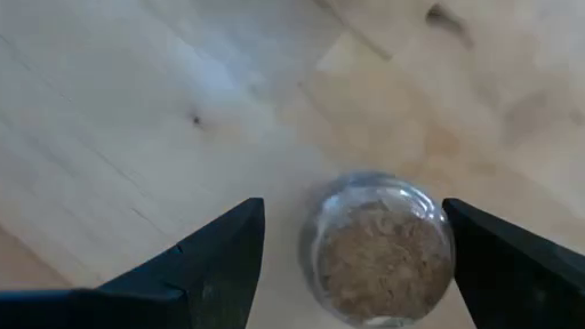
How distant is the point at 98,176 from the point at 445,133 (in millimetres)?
135

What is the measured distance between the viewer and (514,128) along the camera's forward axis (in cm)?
13.5

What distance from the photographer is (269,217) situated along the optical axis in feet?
0.472

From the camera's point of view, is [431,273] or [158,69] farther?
[158,69]

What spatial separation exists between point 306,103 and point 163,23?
0.064 metres

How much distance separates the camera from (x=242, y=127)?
144 millimetres

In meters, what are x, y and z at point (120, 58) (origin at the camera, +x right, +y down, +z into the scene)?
(-0.067, -0.041, 0.148)

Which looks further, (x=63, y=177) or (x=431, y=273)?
(x=63, y=177)

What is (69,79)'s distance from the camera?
14.9 centimetres

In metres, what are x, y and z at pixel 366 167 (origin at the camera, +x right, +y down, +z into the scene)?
(0.028, 0.001, 0.140)

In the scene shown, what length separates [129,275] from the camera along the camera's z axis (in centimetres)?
6.5

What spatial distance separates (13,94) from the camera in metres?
0.152

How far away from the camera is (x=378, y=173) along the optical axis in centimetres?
14.0

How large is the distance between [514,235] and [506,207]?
70 mm

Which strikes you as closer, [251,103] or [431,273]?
[431,273]

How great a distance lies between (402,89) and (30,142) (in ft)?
0.482

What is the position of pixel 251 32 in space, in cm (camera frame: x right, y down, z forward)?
(-1.5, -5.1, 14.3)

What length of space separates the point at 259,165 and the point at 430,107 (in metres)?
0.069

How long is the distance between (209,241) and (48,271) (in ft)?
0.362

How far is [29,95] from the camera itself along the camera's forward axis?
0.151 metres

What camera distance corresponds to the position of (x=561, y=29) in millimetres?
133
